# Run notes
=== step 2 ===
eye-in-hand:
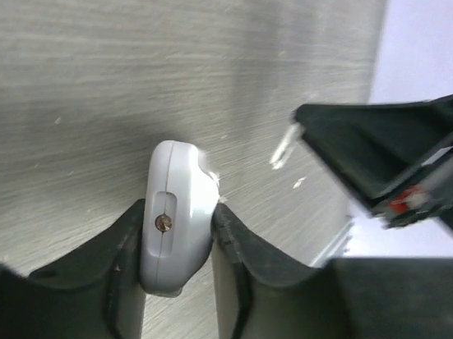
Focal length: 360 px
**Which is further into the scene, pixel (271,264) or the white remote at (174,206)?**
the white remote at (174,206)

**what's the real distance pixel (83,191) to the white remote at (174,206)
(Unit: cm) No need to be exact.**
7 centimetres

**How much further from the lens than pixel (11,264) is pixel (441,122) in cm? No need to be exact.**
8 centimetres

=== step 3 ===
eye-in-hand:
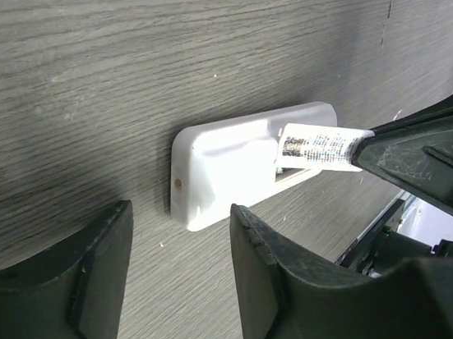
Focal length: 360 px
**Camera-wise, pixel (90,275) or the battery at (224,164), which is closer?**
pixel (90,275)

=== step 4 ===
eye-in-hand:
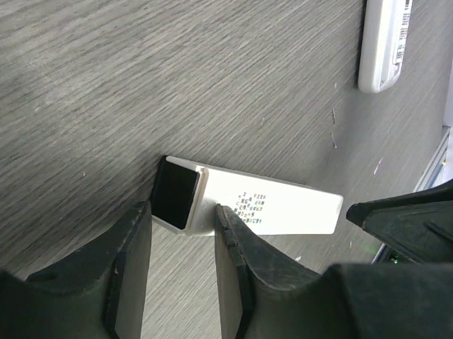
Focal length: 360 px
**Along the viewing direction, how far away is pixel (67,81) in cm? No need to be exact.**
11 centimetres

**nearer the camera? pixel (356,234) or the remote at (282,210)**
the remote at (282,210)

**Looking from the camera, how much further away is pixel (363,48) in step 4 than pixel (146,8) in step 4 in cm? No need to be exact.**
16 centimetres

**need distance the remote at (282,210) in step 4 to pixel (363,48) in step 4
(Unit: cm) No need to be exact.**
16 centimetres

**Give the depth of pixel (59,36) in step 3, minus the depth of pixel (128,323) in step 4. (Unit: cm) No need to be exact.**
2 centimetres

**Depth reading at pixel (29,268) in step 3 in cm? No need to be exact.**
7 centimetres

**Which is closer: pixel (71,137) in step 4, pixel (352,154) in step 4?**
pixel (71,137) in step 4

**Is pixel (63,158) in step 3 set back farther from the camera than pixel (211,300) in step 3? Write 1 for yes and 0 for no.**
0

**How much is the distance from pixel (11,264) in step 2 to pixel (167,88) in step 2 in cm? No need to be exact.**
12 centimetres

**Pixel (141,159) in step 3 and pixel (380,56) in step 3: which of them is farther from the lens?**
pixel (380,56) in step 3

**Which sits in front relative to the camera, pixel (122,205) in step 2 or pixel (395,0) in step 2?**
pixel (122,205) in step 2

